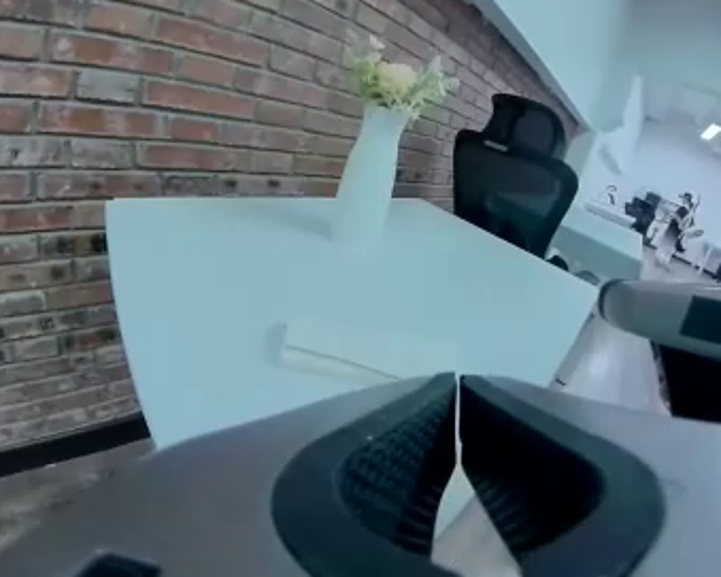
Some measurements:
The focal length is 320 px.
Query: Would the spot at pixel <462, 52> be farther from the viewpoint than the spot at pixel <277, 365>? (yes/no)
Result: yes
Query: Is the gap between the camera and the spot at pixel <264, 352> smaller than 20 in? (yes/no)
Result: yes
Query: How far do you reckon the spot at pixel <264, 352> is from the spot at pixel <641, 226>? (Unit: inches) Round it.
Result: 206
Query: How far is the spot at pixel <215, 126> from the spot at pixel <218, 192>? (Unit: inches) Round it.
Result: 6
